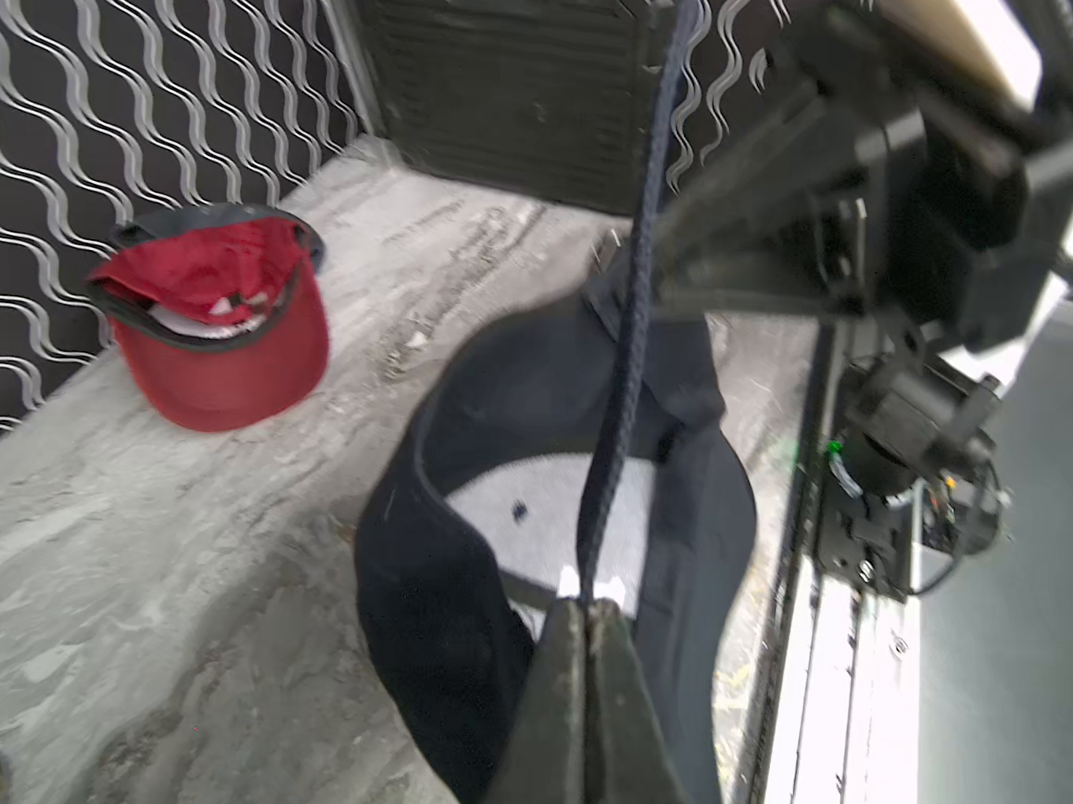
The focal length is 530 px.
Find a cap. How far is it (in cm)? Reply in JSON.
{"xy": [225, 276], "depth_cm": 57.3}
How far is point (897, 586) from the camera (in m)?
0.408
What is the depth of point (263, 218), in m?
0.582
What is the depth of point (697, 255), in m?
0.167
